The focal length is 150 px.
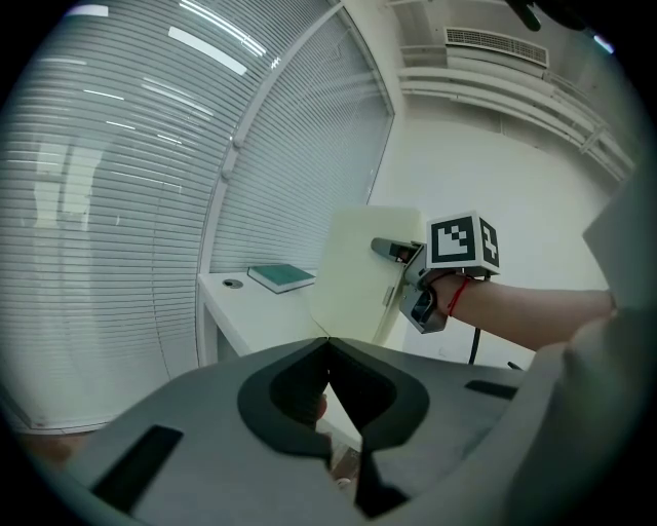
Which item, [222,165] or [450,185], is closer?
[222,165]

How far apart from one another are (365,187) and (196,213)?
45.29 inches

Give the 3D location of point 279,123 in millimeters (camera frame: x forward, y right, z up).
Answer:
(464, -190, 534)

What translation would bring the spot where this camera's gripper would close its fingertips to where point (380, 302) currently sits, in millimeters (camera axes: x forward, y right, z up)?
(167, 88, -22)

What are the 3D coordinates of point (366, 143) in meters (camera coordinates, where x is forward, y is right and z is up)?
(0.955, 0.277, 0.870)

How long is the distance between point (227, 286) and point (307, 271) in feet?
1.65

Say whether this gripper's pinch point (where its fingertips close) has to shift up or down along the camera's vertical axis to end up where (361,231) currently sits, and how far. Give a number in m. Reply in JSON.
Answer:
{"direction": "up", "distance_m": 0.121}

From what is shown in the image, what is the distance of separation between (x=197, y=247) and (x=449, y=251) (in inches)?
24.96

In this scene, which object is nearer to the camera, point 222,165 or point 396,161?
point 222,165

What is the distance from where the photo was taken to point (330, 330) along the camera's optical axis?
1.150ft

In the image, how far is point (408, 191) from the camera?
1.21 meters

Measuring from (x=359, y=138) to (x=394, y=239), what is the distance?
1.00 m

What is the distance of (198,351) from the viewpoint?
0.50 meters

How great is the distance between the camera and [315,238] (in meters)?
0.90

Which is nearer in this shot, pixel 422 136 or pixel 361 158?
pixel 361 158

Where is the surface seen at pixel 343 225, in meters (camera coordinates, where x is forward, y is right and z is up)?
(0.381, 0.036, 0.092)

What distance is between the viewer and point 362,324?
28.8 cm

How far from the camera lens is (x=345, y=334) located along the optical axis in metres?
0.31

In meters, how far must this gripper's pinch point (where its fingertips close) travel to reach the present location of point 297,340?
0.25

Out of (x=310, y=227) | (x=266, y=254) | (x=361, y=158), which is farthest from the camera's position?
(x=361, y=158)

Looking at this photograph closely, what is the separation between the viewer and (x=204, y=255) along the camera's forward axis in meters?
0.43

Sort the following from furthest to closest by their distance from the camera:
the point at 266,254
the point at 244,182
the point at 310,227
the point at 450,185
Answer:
1. the point at 450,185
2. the point at 310,227
3. the point at 266,254
4. the point at 244,182

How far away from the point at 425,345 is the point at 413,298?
1.41 m

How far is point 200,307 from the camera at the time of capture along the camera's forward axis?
43.2 centimetres

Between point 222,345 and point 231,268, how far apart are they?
1.190 ft

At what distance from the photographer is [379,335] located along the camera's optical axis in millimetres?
265

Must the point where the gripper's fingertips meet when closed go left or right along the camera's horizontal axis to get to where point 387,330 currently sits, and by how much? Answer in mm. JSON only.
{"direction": "right", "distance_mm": 106}
